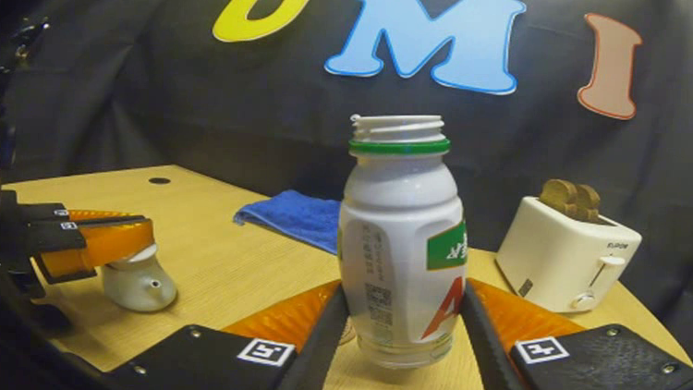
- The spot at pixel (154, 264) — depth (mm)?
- About 214 mm from the camera.
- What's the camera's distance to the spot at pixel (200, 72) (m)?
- About 0.716 m from the camera.
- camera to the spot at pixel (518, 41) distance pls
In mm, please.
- About 413 mm from the camera.
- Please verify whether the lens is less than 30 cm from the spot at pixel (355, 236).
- Yep.
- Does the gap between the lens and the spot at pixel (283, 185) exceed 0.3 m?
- Yep.
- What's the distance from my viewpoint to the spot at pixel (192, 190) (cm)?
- Estimated at 60.8 cm.
